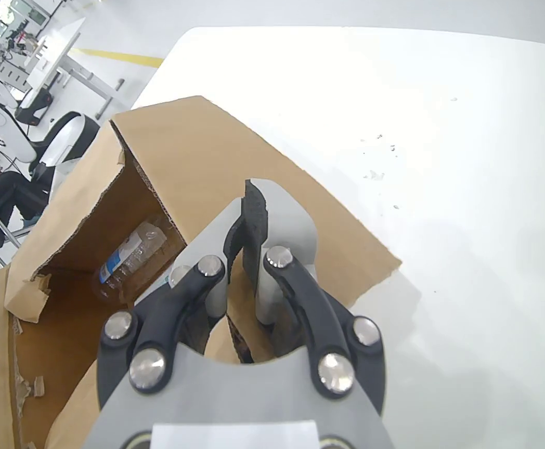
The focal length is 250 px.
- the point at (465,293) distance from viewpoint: 20 cm
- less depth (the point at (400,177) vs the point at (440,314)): the point at (440,314)
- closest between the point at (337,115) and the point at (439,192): the point at (439,192)
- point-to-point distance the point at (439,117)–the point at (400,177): 7 cm
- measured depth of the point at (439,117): 24 cm
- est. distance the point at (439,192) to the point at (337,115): 14 cm
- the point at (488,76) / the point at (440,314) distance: 23 cm
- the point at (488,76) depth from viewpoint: 23 cm
